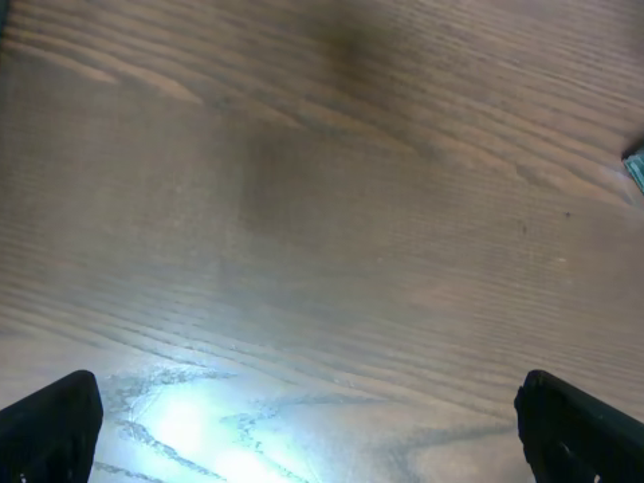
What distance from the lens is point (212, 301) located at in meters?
0.302

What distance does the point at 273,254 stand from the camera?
0.310 m

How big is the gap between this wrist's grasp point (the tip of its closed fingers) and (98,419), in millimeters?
47

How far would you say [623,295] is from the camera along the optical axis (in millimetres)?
348

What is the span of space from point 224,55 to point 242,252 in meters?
0.144

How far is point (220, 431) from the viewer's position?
296 millimetres

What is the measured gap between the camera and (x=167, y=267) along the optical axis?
11.75 inches

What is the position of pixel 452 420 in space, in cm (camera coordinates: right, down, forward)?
(9.5, 13.1, 32.1)

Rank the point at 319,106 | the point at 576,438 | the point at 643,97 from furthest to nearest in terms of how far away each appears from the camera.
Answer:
the point at 643,97
the point at 319,106
the point at 576,438

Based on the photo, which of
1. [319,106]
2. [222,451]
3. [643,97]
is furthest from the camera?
[643,97]

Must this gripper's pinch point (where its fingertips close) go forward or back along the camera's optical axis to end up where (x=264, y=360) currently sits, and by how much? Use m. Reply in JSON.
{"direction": "forward", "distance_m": 0.209}

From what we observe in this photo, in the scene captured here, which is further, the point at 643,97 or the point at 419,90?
the point at 643,97

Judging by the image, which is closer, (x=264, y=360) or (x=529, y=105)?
(x=264, y=360)

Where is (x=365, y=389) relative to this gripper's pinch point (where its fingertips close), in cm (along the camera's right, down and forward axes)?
(3.5, 7.2, 21.8)

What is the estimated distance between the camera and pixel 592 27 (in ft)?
1.183

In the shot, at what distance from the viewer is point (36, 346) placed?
0.282 meters

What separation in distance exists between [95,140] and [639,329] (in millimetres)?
433

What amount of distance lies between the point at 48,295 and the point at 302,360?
0.585 ft

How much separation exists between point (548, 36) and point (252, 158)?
10.12 inches

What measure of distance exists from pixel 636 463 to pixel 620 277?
342 mm

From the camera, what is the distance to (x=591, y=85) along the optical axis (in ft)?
1.171

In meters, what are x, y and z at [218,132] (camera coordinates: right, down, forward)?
(-0.075, -0.078, 0.310)

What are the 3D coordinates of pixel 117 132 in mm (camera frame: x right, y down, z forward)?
(-144, -77, 300)

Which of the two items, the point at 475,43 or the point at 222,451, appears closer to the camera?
the point at 222,451

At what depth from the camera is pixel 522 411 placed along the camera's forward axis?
0.311ft

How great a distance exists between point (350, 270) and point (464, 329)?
97 millimetres

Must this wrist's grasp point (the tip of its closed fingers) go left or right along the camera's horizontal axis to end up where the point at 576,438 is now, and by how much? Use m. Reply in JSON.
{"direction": "right", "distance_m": 0.048}
